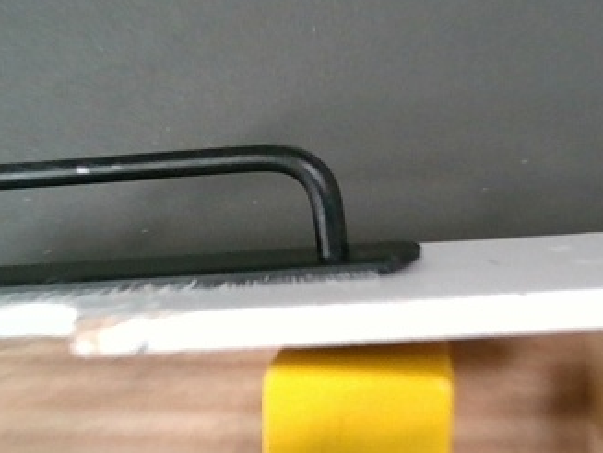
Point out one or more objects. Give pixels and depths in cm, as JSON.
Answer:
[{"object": "block", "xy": [356, 446], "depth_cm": 17.7}, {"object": "panel", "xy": [371, 302], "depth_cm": 16.2}]

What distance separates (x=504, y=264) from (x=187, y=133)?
198mm

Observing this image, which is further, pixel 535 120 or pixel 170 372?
pixel 535 120

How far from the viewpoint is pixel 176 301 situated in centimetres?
18.0

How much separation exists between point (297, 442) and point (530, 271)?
0.074m

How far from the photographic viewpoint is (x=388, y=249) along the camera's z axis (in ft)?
0.652

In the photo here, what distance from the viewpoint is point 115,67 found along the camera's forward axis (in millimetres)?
348

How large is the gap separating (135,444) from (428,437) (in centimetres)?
12.3

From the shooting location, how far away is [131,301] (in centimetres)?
18.4

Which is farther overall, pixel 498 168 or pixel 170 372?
pixel 498 168

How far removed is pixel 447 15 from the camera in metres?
0.322

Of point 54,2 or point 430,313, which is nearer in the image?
point 430,313

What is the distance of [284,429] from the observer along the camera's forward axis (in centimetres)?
17.9

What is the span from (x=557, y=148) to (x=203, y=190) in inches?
6.62

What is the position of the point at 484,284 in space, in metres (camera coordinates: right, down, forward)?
(0.045, 0.014, 0.171)

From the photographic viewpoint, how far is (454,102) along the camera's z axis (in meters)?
0.327

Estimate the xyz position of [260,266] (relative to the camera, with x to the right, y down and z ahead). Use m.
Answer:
(-0.010, 0.011, 0.195)

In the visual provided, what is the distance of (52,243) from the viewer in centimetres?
36.8
